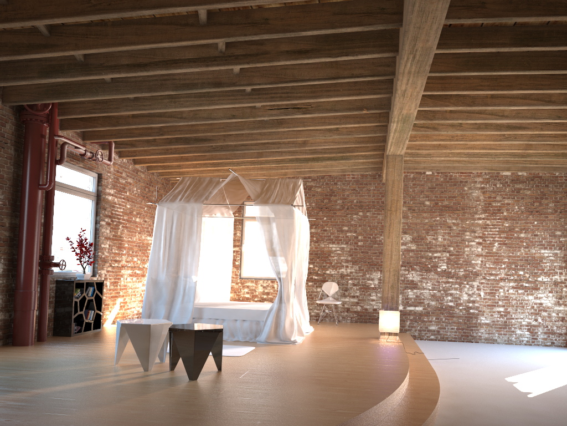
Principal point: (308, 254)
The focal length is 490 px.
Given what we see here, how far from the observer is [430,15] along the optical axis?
382cm

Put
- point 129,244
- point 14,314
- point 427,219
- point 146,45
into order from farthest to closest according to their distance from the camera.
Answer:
point 427,219 → point 129,244 → point 14,314 → point 146,45

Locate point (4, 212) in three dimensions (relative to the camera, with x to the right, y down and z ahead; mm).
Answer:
(-3916, -548, 6295)

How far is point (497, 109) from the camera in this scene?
23.5ft

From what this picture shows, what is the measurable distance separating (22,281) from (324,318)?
6223mm

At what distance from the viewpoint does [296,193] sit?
26.1ft

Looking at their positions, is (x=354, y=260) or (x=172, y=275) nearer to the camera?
(x=172, y=275)

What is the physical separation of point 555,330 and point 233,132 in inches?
306

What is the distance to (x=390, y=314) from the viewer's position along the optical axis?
781cm

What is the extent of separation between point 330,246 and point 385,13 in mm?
6812

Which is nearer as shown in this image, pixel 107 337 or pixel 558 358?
pixel 107 337

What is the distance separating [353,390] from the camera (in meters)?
4.53

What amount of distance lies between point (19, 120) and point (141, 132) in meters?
1.79

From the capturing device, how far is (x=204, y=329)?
4832mm

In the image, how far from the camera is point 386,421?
13.6ft

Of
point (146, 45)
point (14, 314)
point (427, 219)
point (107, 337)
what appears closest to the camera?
point (146, 45)

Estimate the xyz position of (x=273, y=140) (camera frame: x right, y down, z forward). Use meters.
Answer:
(-0.58, -1.92, 8.16)

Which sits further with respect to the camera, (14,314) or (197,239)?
(197,239)

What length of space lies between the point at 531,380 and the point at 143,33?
6.42 m

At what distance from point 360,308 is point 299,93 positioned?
5.70 m

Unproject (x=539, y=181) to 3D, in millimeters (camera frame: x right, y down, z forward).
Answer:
(4955, -1590, 10482)

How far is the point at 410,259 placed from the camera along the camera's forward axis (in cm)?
1074

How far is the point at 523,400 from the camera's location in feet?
18.4
